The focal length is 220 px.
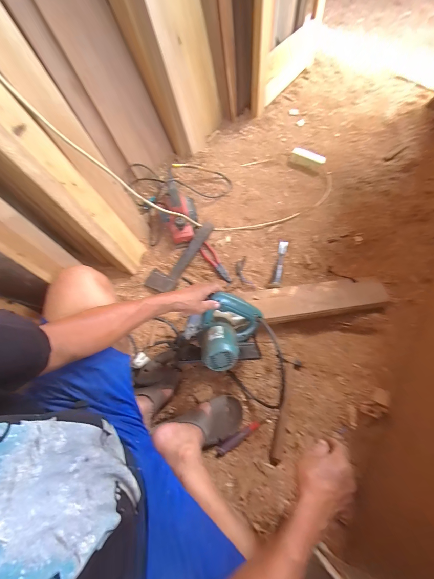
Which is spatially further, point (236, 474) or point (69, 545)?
point (236, 474)

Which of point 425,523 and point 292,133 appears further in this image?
point 292,133

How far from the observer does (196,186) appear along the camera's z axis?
1.07 meters

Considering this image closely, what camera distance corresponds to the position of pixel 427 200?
1013mm

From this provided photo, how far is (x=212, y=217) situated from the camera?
0.95 metres

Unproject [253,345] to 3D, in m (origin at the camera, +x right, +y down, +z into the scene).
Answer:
(0.114, 0.175, 0.701)

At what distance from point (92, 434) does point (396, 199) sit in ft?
4.62

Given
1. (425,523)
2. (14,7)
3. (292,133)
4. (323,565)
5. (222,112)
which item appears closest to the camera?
(323,565)

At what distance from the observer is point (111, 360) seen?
0.46m

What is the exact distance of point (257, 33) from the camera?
1.16 meters

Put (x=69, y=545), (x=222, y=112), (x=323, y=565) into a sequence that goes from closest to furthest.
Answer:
1. (x=69, y=545)
2. (x=323, y=565)
3. (x=222, y=112)

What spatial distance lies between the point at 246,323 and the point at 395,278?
0.62 m

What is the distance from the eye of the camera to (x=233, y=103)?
4.412 ft

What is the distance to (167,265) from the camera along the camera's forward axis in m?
0.85

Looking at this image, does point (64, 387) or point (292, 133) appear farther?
point (292, 133)

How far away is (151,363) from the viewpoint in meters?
0.70

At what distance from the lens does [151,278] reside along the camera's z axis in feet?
2.65

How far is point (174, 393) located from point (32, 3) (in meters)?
1.01

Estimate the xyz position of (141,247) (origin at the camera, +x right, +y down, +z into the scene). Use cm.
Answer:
(-28.5, -15.8, 84.1)

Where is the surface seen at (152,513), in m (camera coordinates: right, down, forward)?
(-0.114, 0.394, 0.393)

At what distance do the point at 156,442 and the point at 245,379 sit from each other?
304 millimetres

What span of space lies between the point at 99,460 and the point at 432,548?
64.8 cm

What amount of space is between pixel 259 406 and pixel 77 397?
488 millimetres
